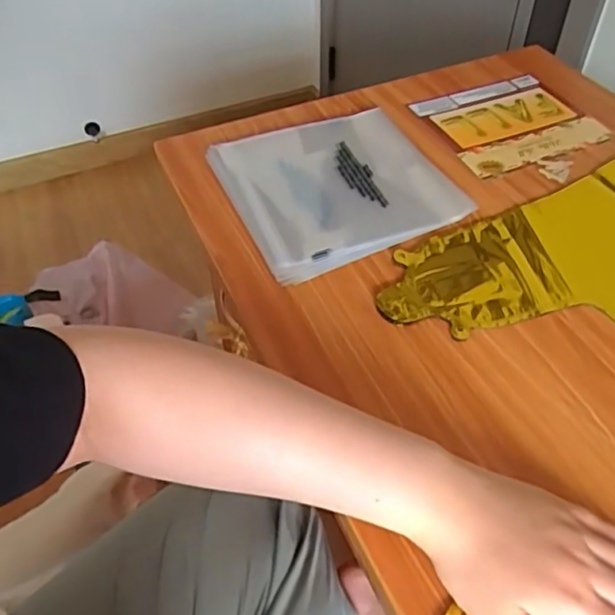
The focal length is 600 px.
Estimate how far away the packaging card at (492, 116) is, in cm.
73.3
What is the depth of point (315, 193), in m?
0.618
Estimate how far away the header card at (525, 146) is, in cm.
67.9
